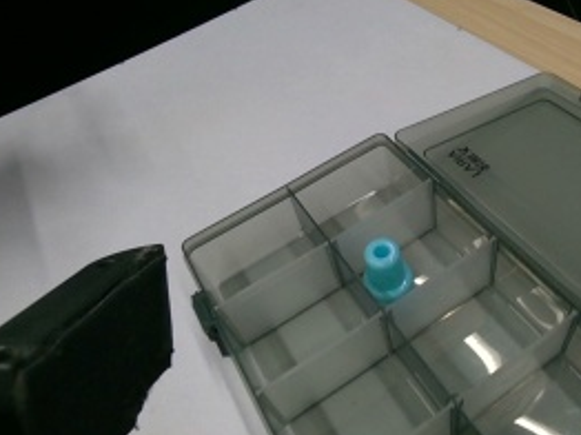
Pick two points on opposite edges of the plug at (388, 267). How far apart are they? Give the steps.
Real size ≈ 2.2 cm
Opposite edges: (365, 281), (403, 260)
Size in the image = √((403 − 365)² + (281 − 260)²) = 43 px
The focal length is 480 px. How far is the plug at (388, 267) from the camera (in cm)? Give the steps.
Distance from the camera = focal length × real size / size in the image = 480 × 2.2 / 43 = 24.6 cm
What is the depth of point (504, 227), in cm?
26.7
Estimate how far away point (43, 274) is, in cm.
31.4
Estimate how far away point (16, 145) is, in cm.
40.7
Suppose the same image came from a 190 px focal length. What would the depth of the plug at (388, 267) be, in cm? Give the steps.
Distance from the camera = focal length × real size / size in the image = 190 × 2.2 / 43 = 9.7 cm
